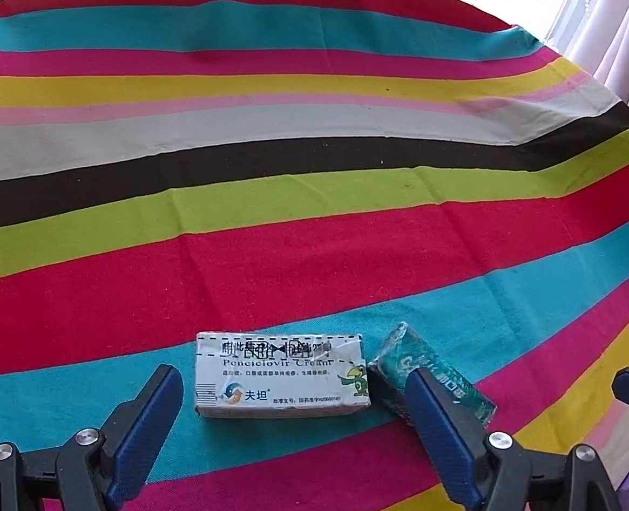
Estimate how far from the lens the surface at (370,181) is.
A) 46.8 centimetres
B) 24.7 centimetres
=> B
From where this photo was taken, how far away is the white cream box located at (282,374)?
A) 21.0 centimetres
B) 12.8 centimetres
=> B
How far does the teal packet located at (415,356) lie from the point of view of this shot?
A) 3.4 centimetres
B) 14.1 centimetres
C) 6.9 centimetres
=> B
